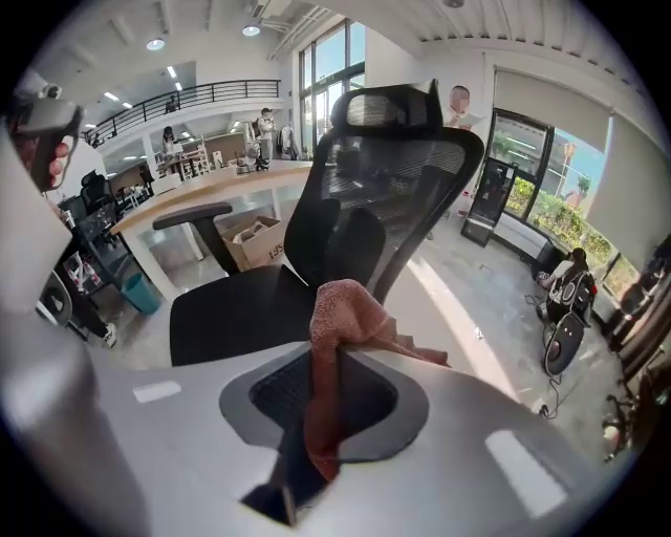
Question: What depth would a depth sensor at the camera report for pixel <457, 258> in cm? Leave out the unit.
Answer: 144.8

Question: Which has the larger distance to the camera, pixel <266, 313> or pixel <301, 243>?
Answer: pixel <301, 243>

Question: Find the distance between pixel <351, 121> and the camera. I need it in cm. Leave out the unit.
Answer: 40.7

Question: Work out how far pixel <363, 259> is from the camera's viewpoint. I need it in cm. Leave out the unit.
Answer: 40.1

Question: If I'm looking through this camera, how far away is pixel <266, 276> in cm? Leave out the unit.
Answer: 54.6

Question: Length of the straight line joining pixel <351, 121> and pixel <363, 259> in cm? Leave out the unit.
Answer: 45.0

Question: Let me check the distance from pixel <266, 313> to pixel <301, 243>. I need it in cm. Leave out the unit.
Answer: 26.9

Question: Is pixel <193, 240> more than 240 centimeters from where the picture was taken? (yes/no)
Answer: no

